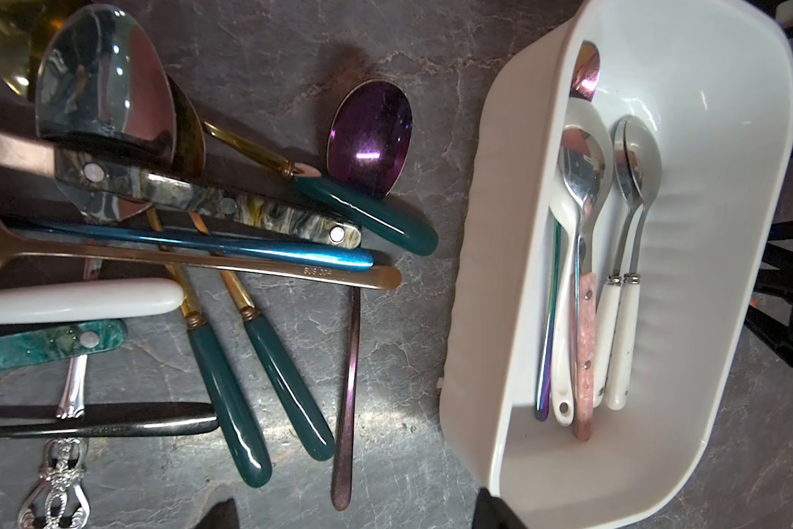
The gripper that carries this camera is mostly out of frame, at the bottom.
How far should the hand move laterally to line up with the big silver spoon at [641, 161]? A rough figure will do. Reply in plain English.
0.18 meters to the right to line up with the big silver spoon at [641, 161].
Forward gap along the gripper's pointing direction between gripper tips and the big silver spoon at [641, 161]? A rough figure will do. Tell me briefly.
Something like 0.19 meters.
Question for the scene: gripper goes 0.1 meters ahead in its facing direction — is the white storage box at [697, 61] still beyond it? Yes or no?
Yes.
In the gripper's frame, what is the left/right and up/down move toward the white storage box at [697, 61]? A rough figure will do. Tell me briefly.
0.18 meters to the right and 0.10 meters up.
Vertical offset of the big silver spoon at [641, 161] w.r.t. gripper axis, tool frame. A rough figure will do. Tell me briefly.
Looks like 0.05 meters up.
